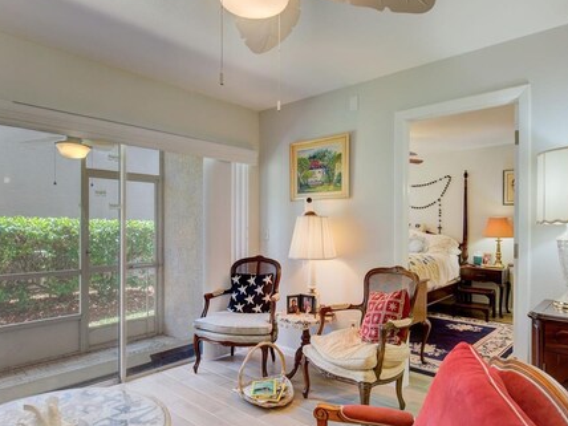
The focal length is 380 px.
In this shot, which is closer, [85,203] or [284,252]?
[85,203]

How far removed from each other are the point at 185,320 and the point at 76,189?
72.6 inches

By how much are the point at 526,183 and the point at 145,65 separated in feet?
9.43

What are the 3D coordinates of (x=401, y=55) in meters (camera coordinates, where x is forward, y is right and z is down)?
(2.77, 0.86, -1.14)

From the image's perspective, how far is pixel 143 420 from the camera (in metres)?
1.67

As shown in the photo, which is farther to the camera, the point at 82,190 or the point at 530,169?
the point at 82,190

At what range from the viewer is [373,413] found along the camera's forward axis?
4.67 ft

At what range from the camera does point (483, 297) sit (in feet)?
18.0

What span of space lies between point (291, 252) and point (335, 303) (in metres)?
0.64

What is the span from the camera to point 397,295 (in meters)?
2.73

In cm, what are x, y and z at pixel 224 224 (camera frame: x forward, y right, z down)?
(397, -62, 13)

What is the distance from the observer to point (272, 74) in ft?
10.3

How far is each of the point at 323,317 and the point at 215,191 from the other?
180 centimetres

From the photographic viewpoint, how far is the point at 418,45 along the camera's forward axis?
2612 millimetres

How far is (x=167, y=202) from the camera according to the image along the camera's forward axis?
13.6 feet

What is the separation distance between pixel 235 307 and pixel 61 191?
1.80 metres

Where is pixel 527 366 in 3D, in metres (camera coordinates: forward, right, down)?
(1.10, 0.73, 0.46)

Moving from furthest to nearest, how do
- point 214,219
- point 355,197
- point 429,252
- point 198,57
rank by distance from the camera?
1. point 429,252
2. point 214,219
3. point 355,197
4. point 198,57

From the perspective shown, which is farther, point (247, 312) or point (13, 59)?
point (247, 312)

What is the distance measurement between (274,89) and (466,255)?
162 inches

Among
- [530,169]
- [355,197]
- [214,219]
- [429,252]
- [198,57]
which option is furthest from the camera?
[429,252]

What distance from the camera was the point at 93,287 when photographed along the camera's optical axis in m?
3.39

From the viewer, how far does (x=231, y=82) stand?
3323 mm
